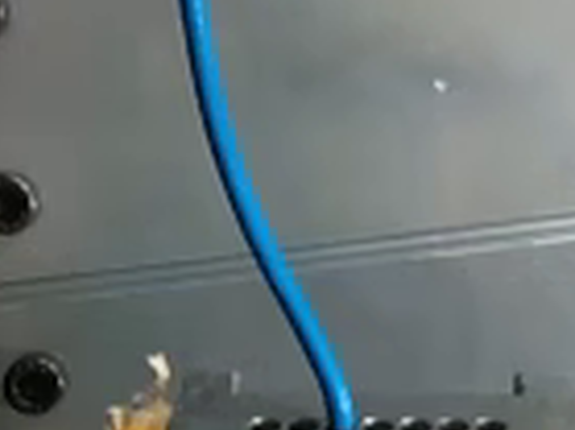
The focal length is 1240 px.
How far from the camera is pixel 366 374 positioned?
207mm

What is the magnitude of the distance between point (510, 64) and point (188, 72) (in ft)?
0.170

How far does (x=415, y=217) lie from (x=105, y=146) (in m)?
0.051

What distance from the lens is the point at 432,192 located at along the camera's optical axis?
0.667 ft

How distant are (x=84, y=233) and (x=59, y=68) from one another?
0.027 metres

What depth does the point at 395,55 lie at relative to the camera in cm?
20.1

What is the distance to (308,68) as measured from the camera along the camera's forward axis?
201 millimetres

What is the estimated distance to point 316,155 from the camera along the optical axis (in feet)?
0.665

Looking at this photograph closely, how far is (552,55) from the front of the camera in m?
0.201

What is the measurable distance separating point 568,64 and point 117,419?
94mm

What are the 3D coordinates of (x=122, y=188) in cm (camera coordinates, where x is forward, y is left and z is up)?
(20.4, 2.7, 0.4)

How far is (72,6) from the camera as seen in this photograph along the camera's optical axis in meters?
0.201

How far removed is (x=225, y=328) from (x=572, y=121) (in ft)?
0.218

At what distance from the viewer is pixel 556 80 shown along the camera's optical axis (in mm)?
201

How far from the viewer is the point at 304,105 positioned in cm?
20.2

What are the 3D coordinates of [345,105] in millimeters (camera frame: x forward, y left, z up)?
(202, -9, 18)

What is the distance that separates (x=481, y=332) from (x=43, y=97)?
3.18 inches

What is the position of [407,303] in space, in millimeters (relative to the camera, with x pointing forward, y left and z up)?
(205, -20, -15)
